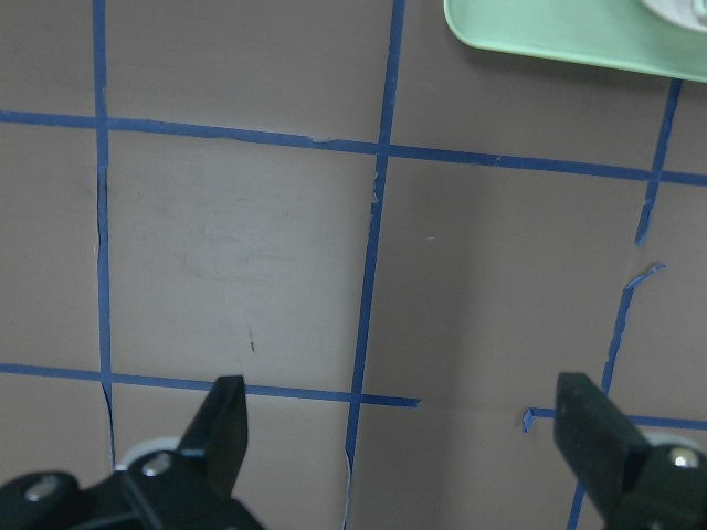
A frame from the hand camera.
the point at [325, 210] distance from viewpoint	45.3 cm
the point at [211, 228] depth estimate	45.5 cm
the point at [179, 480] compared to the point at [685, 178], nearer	The point at [179, 480]
